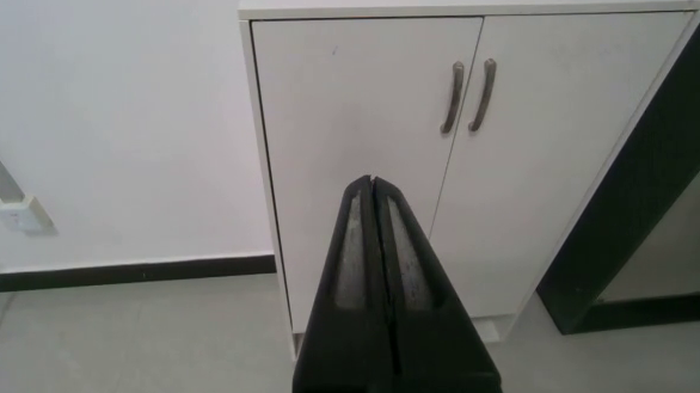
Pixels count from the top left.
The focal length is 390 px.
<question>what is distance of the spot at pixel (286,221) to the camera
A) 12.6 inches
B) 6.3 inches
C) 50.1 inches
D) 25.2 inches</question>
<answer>D</answer>
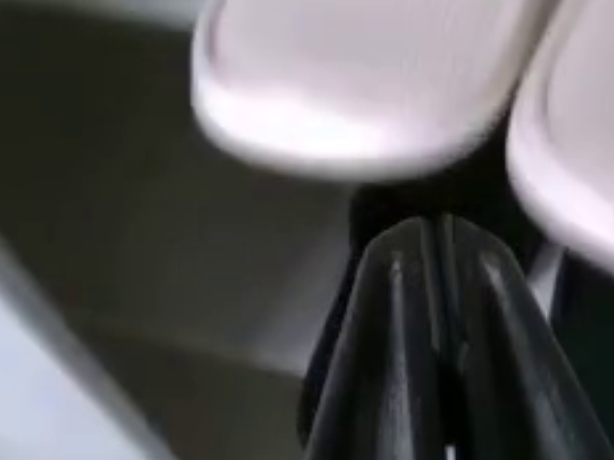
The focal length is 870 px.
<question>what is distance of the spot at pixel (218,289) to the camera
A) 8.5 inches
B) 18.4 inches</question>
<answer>B</answer>
